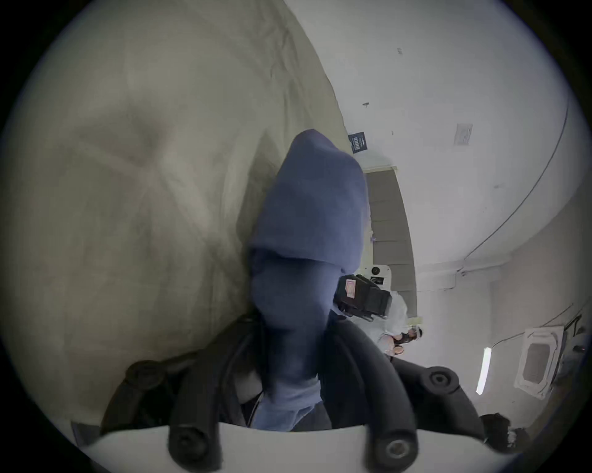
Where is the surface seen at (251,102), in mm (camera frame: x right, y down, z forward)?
(-33, -99, 101)

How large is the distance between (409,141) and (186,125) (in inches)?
59.09

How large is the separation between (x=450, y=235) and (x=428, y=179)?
1.698 meters

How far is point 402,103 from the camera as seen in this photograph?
76.6 centimetres

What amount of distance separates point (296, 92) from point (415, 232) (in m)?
2.844

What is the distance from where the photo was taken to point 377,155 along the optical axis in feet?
4.035

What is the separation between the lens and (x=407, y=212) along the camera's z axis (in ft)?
6.191

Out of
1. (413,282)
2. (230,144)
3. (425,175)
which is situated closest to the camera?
(230,144)

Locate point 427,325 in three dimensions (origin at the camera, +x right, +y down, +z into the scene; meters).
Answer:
(3.835, 2.566, 3.727)

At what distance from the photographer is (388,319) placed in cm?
23.8

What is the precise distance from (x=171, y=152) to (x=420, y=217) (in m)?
2.550

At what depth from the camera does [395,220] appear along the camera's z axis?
1.066m

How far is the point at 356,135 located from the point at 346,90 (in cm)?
37.4

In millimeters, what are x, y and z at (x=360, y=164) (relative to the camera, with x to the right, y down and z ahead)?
(550, -624, 1353)

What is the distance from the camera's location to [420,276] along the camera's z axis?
14.429 ft

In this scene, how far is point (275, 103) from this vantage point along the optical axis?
13.2 cm

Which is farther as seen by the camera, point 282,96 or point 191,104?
point 282,96

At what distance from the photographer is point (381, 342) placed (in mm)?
246

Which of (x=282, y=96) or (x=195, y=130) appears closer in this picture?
(x=195, y=130)

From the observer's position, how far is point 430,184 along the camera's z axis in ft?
4.514

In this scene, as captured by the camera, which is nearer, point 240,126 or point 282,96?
point 240,126

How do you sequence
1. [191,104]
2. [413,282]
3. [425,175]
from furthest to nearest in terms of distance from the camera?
[425,175]
[413,282]
[191,104]

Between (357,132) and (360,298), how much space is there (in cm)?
125.8
